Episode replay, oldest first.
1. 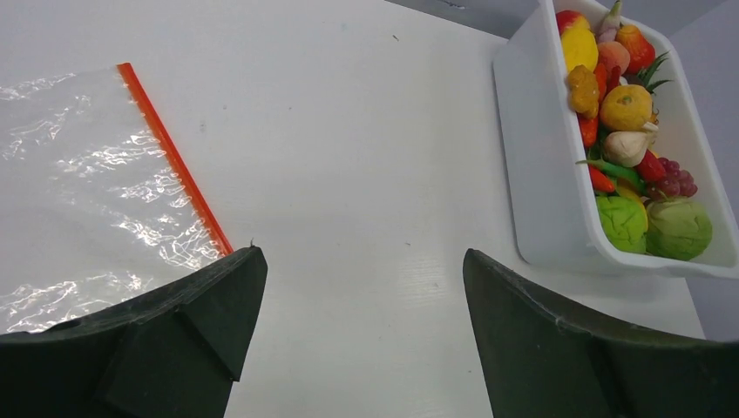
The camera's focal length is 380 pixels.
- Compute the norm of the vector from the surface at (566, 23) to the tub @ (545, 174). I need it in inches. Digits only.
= 9.0
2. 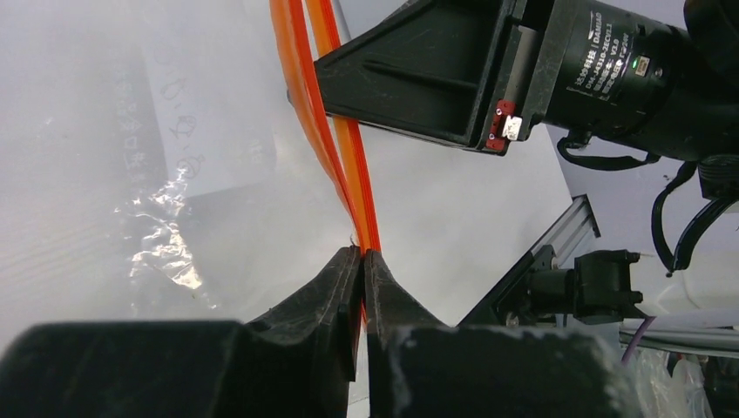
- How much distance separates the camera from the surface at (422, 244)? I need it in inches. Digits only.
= 16.9
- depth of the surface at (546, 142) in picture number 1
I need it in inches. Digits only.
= 19.3
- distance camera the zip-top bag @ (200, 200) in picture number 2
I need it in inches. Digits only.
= 11.1
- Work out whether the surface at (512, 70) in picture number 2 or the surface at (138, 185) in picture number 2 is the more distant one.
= surface at (138, 185) in picture number 2
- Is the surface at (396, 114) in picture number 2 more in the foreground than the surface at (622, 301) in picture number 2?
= yes
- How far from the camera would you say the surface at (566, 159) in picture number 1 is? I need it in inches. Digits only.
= 17.9
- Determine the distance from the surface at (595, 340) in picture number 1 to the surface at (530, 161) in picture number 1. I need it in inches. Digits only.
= 19.7
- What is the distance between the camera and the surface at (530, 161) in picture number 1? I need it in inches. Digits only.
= 20.6
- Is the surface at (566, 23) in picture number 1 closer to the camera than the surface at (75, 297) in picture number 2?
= no
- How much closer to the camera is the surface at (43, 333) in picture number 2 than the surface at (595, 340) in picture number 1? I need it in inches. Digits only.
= 1.3
